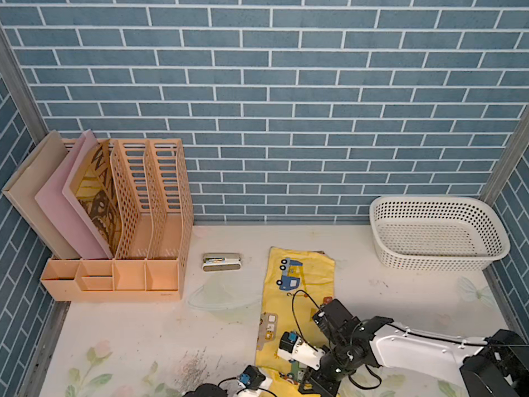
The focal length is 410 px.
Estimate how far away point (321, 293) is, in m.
1.053
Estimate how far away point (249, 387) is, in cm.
68.6
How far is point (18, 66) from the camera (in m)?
0.894
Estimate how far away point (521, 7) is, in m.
0.821
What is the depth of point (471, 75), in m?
0.926
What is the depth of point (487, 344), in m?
0.524
